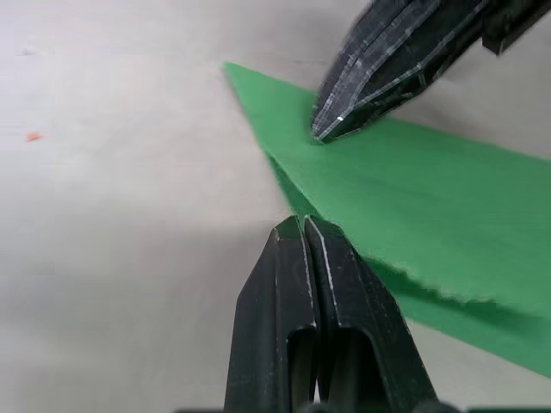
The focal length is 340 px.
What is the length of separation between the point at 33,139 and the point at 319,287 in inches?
5.82

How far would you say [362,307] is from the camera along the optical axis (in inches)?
2.43

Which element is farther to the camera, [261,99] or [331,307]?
[261,99]

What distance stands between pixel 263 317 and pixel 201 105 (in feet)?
0.38

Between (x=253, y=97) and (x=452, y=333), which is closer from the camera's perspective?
(x=452, y=333)

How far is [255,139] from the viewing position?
0.14m

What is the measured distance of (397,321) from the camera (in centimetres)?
6.3

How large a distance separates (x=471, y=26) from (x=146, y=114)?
12.8 centimetres

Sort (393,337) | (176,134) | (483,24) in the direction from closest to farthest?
(393,337)
(483,24)
(176,134)

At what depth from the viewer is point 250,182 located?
13.4 centimetres

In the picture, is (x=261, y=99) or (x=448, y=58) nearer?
(x=448, y=58)

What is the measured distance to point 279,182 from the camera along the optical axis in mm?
133

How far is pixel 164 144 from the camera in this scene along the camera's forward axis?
144 millimetres

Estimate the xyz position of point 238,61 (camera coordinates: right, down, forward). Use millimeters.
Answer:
(-18, -70, 164)

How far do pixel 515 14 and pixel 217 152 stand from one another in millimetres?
112

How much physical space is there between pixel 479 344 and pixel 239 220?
9.1cm

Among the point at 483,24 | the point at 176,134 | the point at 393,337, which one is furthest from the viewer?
the point at 176,134

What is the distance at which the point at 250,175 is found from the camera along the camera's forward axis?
0.444ft

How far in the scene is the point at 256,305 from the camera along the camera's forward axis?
2.50 inches

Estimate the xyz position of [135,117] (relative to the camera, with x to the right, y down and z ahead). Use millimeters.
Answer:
(-63, -39, 151)

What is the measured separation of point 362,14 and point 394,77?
0.086ft

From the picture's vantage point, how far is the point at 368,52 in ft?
0.37

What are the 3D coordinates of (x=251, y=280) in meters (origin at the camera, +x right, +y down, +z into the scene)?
(-0.005, 0.016, 0.071)
